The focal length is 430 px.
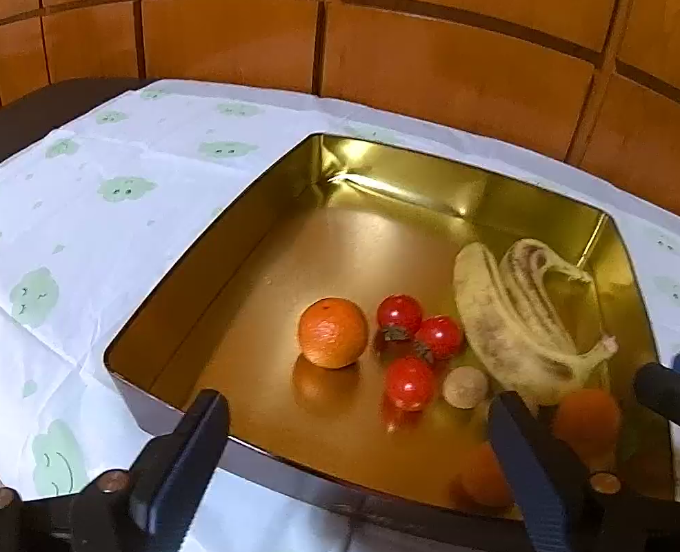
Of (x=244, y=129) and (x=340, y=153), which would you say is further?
(x=244, y=129)

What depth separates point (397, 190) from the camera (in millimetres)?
376

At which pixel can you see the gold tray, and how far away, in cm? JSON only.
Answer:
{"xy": [196, 297], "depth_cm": 24.9}

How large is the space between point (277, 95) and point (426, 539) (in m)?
0.580

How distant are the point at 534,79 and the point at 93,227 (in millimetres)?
529

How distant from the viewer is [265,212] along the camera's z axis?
1.046ft

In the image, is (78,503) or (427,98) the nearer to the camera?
(78,503)

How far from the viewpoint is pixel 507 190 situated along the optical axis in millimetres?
337

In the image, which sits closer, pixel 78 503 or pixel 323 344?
pixel 78 503

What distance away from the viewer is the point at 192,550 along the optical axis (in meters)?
0.160

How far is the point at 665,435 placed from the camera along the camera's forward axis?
15.6cm

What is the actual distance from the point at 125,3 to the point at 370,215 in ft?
2.236

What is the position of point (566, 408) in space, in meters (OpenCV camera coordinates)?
(0.121, 0.071, 0.196)

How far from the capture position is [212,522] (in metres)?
0.170

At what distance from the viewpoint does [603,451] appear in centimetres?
17.7

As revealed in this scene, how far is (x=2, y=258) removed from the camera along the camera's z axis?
291 mm

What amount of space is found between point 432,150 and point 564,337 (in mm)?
298

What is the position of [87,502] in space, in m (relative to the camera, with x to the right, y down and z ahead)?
(-0.049, 0.044, 0.063)
